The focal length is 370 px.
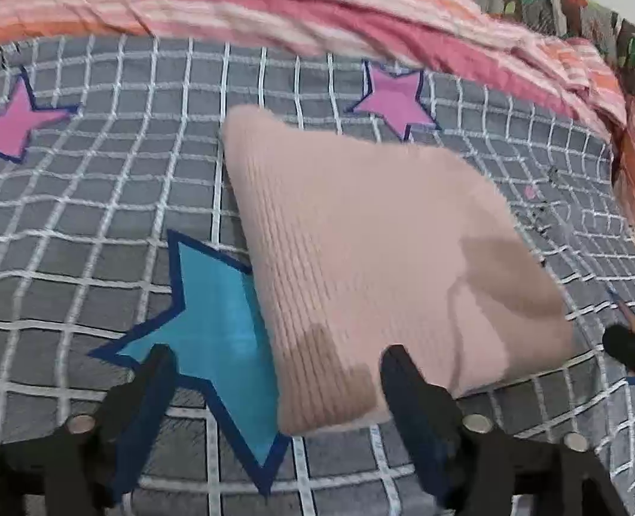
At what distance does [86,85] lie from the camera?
0.331m

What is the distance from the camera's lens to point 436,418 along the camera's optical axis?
0.079 meters

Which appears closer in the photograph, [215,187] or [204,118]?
[215,187]

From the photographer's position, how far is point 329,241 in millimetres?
206

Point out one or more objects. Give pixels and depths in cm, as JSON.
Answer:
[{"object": "grey checked bedspread", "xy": [15, 259], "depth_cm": 19.1}, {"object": "pink ribbed knit garment", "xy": [379, 259], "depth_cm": 20.5}, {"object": "blue star", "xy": [212, 319], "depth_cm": 20.6}]

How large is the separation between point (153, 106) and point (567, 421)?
48.7 cm

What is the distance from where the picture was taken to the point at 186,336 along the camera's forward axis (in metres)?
0.194

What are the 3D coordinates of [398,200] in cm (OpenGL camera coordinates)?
(5.7, 4.0, -25.0)

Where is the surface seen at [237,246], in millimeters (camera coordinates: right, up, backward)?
(-56, 8, -251)

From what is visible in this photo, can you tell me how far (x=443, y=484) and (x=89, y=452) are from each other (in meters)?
0.077

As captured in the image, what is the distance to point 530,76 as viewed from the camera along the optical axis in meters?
0.440

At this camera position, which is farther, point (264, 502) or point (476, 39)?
point (476, 39)

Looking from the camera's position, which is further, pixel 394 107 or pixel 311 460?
pixel 394 107

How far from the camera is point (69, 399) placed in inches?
5.86

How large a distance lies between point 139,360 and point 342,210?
0.489ft

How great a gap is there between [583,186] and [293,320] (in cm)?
51.8

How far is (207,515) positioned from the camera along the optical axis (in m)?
0.133

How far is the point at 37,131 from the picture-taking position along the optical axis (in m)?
0.291
